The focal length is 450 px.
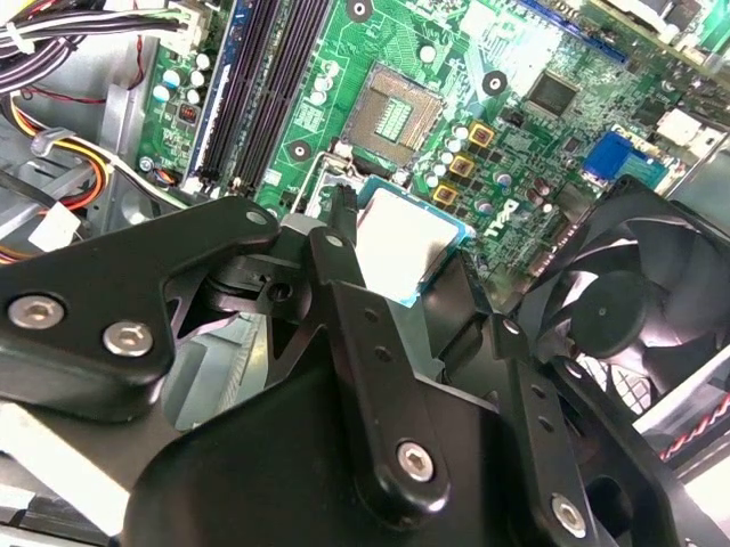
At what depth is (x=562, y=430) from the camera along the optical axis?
3.37 inches

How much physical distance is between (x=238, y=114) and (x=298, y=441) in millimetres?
202

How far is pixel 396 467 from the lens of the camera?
0.060 meters

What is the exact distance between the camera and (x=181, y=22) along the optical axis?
0.624 feet

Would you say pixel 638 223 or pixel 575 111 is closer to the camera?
pixel 638 223

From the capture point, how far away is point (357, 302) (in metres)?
0.090

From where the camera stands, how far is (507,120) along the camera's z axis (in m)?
0.234

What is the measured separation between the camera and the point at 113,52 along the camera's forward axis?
22.9cm

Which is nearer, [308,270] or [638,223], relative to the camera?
[308,270]

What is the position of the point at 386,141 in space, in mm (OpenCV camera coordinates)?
(12, -69, 240)

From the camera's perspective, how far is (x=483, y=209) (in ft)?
0.840

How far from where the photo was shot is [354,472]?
6.4 centimetres

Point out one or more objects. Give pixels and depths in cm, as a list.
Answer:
- open socket (398, 114): 23.2 cm
- black fan (639, 301): 16.8 cm
- cpu (405, 242): 14.9 cm

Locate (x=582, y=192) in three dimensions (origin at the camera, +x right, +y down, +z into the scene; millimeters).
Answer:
(122, -44, 251)

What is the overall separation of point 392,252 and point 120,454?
10.5cm

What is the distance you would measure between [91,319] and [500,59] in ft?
0.715

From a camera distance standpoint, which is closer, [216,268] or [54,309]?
[54,309]

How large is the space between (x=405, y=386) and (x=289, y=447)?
2.2cm
